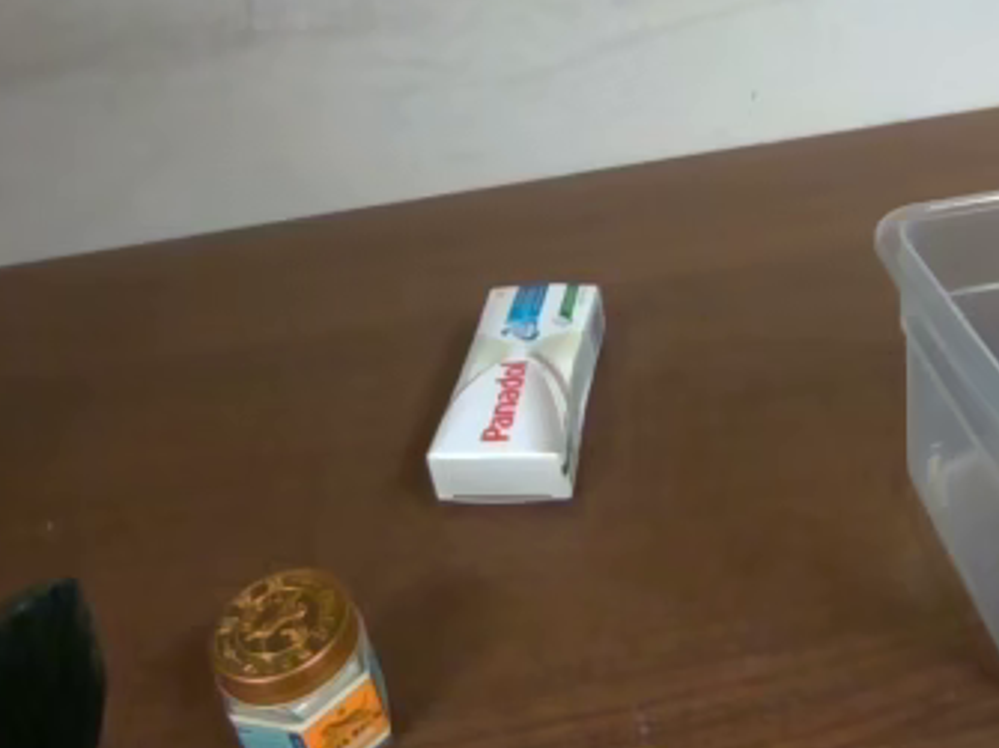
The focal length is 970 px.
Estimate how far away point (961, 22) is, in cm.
59.8
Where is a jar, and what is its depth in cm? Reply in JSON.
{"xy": [296, 672], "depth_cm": 24.7}
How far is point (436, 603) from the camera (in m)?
0.33
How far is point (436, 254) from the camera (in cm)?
55.2
